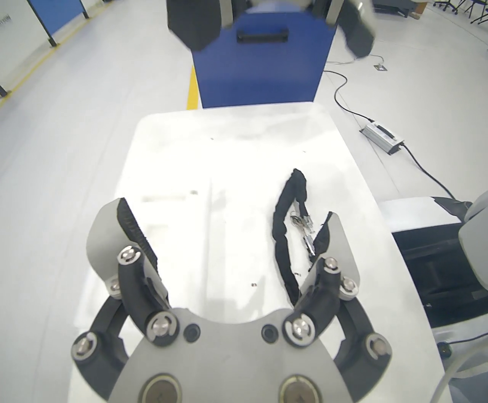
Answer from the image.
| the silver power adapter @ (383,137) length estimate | 27.6 centimetres. |
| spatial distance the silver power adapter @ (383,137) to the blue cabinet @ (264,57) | 120.8 centimetres. |
